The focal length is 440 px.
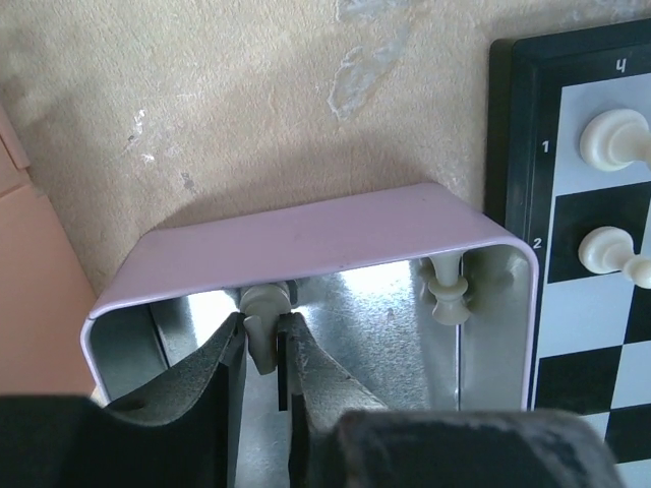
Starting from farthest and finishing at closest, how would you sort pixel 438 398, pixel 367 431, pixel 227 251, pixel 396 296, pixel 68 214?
pixel 438 398 → pixel 396 296 → pixel 68 214 → pixel 227 251 → pixel 367 431

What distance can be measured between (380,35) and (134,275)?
0.325 ft

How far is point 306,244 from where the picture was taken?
115 mm

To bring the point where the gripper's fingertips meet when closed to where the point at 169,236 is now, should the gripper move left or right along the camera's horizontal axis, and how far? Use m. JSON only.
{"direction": "left", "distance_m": 0.031}

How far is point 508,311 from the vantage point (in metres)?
0.128

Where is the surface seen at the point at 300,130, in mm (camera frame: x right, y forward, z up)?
(-8, 139, 36)

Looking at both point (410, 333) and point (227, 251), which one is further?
point (410, 333)

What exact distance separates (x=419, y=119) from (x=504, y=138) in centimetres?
2.6

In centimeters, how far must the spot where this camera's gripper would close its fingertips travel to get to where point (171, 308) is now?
3.6

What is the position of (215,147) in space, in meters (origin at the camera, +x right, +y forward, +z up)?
(-0.035, 0.138, 0.031)

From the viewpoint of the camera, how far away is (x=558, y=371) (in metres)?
0.171

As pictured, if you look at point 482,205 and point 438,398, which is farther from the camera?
point 438,398

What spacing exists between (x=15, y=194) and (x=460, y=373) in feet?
0.561

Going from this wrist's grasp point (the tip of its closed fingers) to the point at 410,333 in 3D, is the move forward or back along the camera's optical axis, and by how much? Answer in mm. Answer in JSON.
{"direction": "forward", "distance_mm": 25}

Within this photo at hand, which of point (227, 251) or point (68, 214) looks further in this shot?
point (68, 214)

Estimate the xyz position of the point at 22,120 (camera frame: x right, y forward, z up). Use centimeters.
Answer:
(-9.3, 12.6, 3.8)

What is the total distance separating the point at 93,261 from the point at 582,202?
0.163 metres

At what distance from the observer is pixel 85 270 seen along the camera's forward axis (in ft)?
0.483

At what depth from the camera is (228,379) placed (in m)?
0.089

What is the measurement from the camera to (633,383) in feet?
0.584

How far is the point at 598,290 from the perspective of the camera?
0.158 metres

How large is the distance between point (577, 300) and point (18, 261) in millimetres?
179

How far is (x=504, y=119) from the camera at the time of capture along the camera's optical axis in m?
0.136

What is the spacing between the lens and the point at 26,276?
116 millimetres

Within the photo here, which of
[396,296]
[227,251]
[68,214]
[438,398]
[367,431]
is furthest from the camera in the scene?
[438,398]

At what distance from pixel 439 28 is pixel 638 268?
9.1 centimetres

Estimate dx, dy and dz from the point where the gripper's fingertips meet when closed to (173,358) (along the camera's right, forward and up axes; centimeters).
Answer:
(-3.8, 1.4, -1.7)
